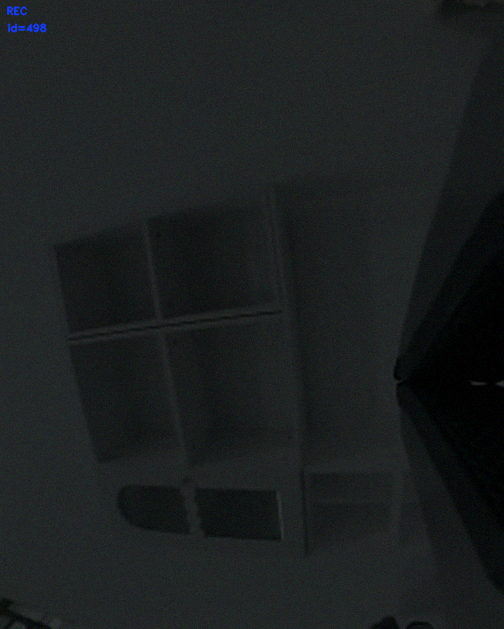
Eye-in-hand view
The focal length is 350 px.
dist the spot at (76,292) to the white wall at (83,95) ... 72.0 centimeters
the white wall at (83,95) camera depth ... 109.7 centimeters
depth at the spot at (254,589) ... 121.5 centimeters
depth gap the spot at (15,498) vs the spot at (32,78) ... 30.6 centimeters
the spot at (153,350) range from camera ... 113.4 centimeters
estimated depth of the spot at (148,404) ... 116.4 centimeters
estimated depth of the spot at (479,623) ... 4.6 centimeters
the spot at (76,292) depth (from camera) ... 98.7 centimeters
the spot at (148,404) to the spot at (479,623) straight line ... 121.5 centimeters
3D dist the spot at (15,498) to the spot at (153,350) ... 125.4 centimeters
